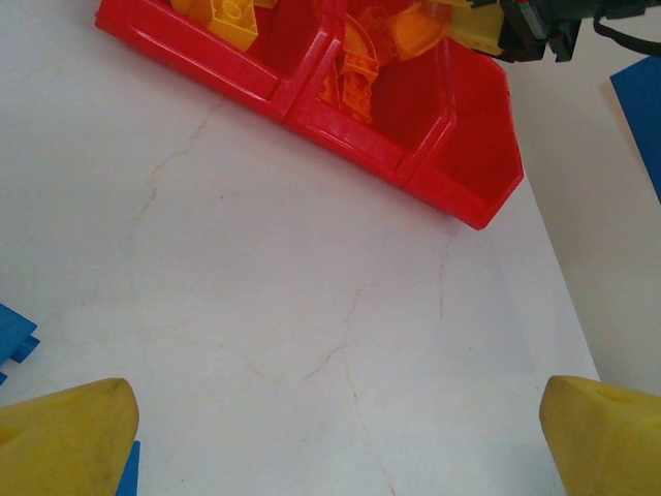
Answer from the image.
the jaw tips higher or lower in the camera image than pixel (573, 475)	higher
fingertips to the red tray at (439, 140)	28.4 centimeters
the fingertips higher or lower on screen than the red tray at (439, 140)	lower
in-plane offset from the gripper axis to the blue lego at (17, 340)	left by 12.2 centimeters, down by 2.7 centimeters
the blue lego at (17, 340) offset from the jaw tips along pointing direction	5.3 centimeters
